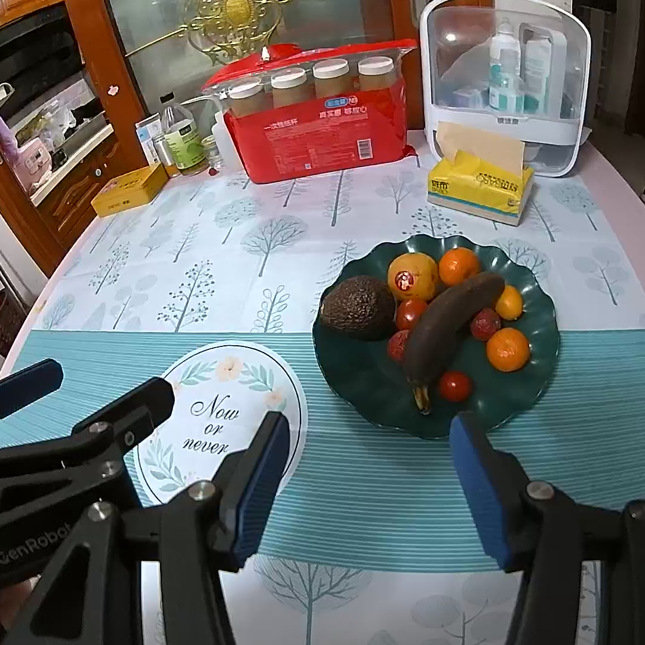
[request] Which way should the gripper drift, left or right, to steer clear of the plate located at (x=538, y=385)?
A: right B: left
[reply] B
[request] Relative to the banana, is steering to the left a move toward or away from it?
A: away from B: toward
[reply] A
